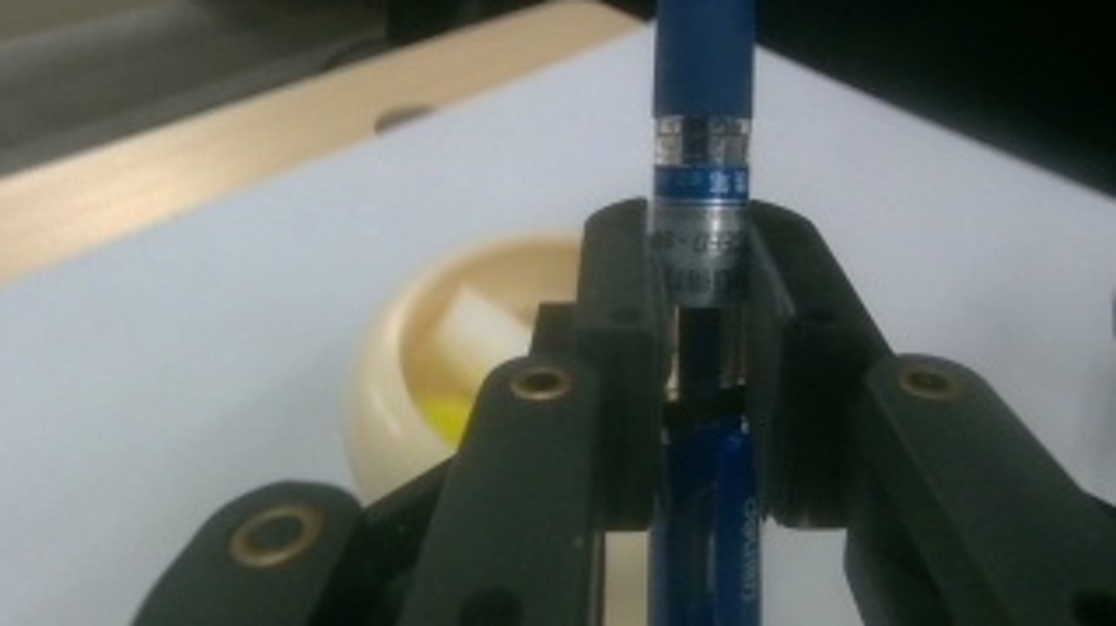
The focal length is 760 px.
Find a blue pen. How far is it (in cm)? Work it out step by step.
Location: (704, 540)
Endpoints: (652, 216), (743, 216)
Size in the image = 743 - 652 = 91 px
Real size ≈ 1.0 cm
Distance = focal length · real size / size in the image = 760 · 1.0 / 91 = 8.4 cm
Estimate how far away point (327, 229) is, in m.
0.34
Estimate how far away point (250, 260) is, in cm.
32.1
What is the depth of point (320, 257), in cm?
33.0
